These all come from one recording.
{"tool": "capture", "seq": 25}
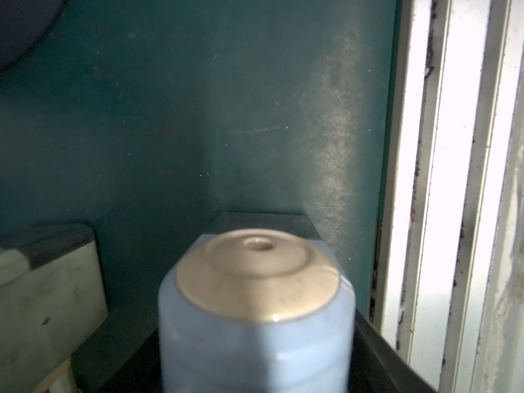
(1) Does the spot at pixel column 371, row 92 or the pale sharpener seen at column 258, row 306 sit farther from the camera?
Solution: The spot at pixel column 371, row 92
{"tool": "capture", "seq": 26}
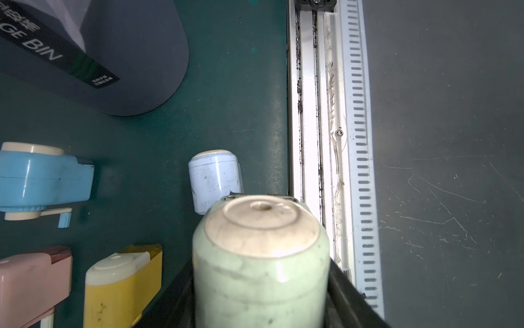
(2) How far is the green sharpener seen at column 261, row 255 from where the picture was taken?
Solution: 0.058 m
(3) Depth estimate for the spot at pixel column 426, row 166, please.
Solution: 0.289 m
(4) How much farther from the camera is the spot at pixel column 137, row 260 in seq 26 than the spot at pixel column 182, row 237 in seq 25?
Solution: 0.076 m
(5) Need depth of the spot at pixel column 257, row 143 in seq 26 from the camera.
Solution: 0.289 m
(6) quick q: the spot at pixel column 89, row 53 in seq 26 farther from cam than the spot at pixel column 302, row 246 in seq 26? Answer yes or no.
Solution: Yes
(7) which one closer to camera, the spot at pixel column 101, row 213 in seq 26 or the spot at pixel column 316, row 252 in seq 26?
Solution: The spot at pixel column 316, row 252 in seq 26
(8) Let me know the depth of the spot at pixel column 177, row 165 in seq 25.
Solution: 0.128 m
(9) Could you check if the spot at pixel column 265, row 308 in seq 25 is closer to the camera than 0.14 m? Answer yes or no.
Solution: Yes
